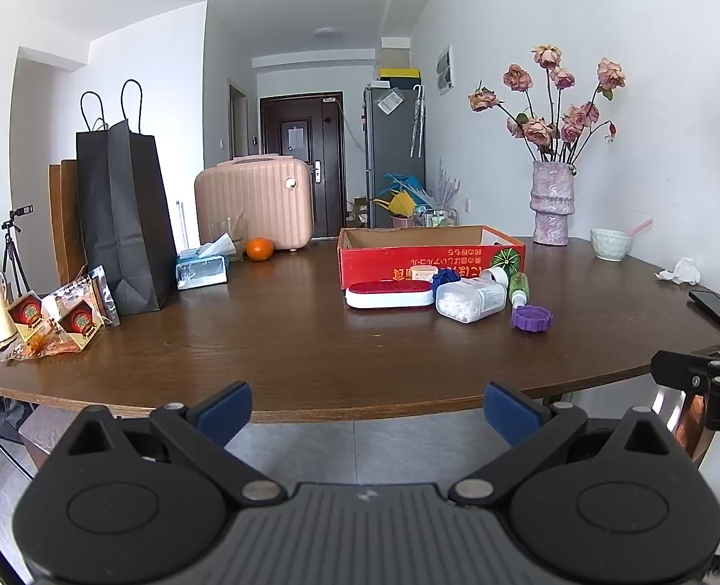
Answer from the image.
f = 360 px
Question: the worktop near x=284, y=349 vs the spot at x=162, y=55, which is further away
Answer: I think the spot at x=162, y=55.

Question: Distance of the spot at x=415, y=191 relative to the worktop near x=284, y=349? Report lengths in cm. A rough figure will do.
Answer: I get 264 cm.

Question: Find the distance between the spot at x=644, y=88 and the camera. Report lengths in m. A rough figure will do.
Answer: I'd say 0.62 m.

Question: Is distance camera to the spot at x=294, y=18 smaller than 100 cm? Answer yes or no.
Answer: No.

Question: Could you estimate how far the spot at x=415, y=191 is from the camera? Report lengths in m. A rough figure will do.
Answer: 2.84 m from the camera.

